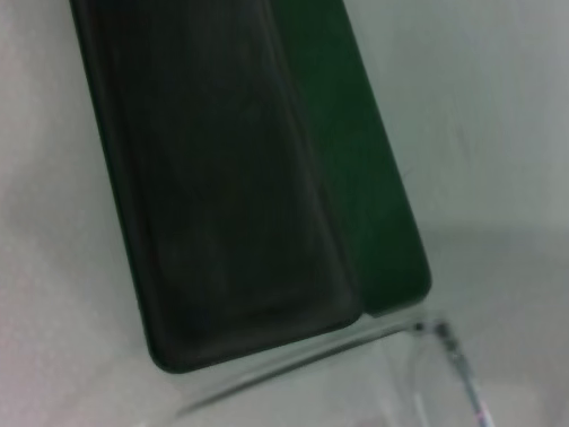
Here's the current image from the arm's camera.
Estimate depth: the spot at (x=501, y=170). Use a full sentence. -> The scene depth at the spot at (x=501, y=170) is 27.3 cm.
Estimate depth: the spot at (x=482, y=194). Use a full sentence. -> The scene depth at the spot at (x=482, y=194) is 26.9 cm.
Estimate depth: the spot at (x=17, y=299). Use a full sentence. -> The scene depth at the spot at (x=17, y=299) is 23.2 cm.
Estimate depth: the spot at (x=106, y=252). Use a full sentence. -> The scene depth at the spot at (x=106, y=252) is 24.0 cm.
